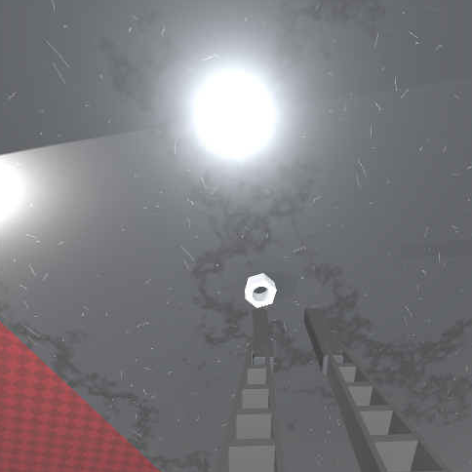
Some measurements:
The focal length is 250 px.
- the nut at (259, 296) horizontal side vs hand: Left
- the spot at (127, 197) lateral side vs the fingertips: Left
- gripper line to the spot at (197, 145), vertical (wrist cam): 10.5 cm up
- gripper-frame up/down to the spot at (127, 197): 6.5 cm up
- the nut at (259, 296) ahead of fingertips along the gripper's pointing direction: 7.4 cm
